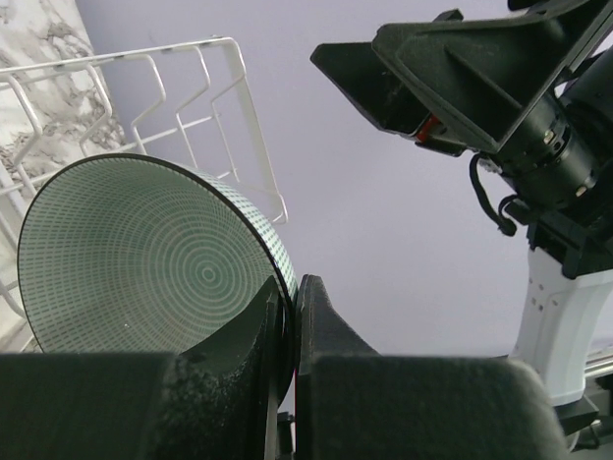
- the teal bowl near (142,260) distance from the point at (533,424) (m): 0.173
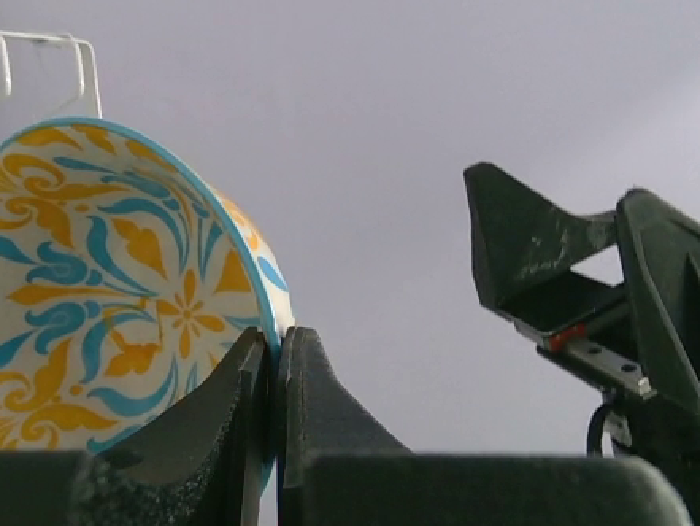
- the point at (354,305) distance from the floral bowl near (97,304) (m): 0.453
